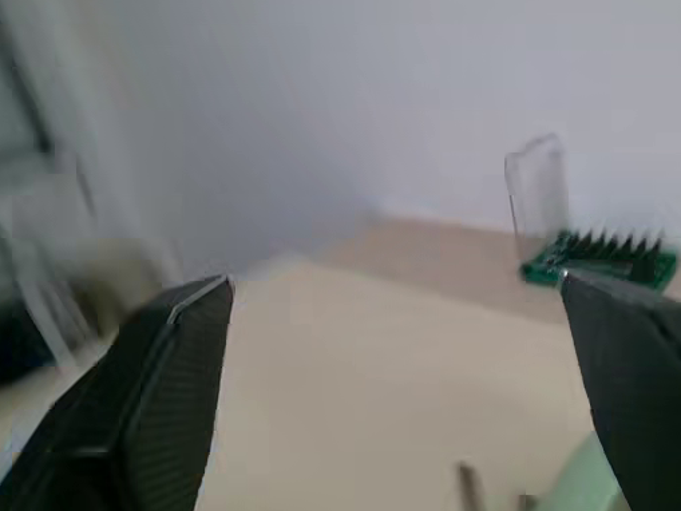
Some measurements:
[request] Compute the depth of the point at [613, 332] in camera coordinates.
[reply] 82 millimetres
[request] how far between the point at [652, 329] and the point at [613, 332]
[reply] 11 millimetres
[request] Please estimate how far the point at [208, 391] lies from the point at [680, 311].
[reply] 71 millimetres
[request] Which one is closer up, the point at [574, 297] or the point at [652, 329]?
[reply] The point at [652, 329]
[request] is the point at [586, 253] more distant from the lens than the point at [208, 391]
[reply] Yes
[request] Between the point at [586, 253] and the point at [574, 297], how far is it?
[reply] 613 millimetres
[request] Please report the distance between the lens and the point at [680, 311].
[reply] 73 millimetres
